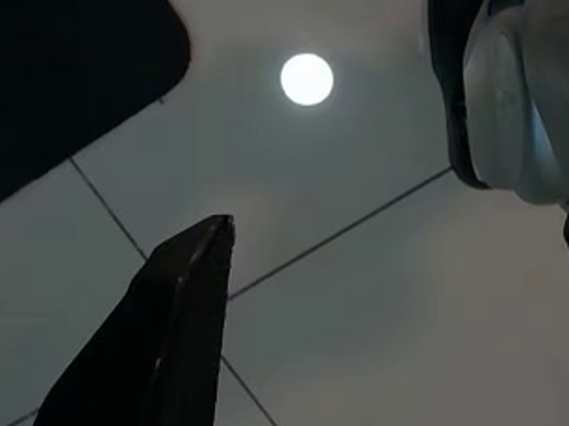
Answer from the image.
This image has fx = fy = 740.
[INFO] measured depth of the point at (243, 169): 25.3 inches
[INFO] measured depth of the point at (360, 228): 25.6 inches
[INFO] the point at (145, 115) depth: 24.9 inches
